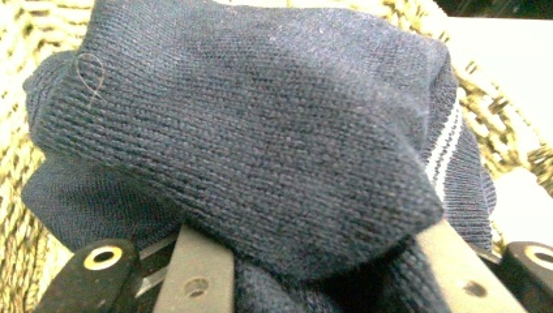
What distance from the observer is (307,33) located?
0.07m

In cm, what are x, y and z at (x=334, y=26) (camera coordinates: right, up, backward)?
(1.7, 3.7, -8.1)

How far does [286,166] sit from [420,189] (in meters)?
0.03

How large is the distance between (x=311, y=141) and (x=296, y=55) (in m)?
0.02

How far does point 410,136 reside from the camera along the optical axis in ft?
0.22

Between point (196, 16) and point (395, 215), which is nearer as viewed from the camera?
point (395, 215)

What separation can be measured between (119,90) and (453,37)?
0.654 ft

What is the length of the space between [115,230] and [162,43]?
0.05 metres

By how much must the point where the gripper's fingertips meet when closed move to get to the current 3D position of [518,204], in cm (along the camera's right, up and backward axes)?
(21.0, -3.5, -14.1)

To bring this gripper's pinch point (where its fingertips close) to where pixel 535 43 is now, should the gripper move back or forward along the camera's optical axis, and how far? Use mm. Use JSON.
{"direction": "forward", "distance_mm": 335}

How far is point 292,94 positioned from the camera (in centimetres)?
6.4

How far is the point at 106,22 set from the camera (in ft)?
0.23

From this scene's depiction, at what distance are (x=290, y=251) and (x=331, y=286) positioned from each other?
16mm

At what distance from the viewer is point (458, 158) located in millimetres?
96

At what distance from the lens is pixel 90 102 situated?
0.07m

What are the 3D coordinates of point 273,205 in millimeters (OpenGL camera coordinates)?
(-1, -10, -61)

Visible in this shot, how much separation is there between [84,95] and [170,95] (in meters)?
0.02

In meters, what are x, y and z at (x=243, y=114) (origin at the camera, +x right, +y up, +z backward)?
(-0.008, 0.010, -0.066)

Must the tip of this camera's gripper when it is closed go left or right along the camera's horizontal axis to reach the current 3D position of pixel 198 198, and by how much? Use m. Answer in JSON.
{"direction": "left", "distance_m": 0.027}

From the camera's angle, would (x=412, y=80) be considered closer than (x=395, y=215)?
No

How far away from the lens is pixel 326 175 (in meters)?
0.06

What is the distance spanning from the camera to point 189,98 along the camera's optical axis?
2.67 inches

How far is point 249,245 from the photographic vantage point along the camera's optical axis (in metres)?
0.06

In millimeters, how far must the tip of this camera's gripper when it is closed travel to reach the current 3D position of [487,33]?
497

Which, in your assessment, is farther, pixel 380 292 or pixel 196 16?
pixel 196 16
